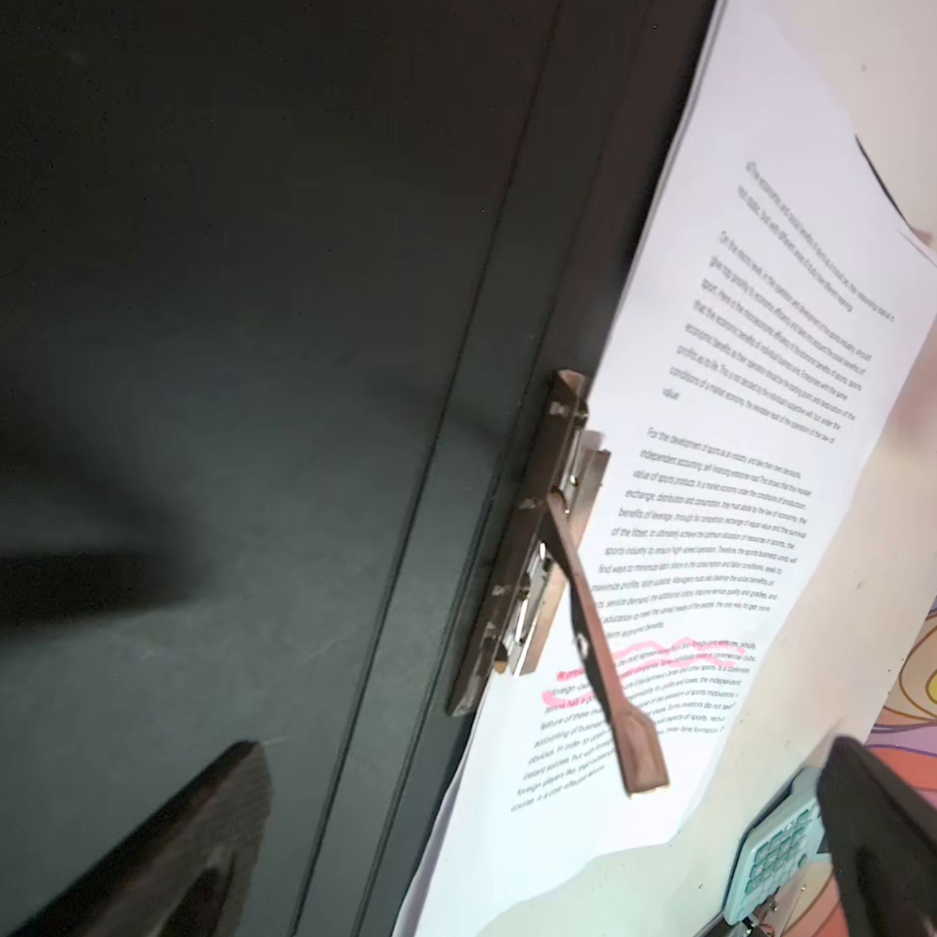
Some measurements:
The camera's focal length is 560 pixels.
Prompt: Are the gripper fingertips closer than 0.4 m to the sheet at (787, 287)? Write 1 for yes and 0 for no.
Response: 1

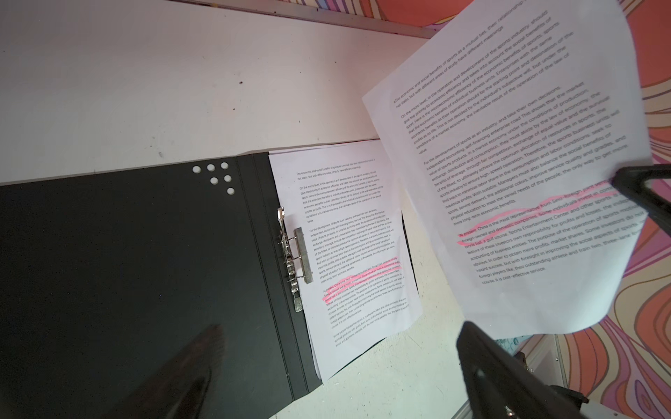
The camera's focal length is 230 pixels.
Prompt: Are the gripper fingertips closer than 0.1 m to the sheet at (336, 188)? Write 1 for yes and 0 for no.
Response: 0

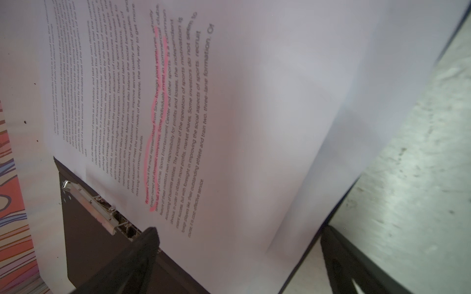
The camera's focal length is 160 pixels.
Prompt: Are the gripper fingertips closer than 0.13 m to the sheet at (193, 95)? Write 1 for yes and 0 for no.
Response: 1

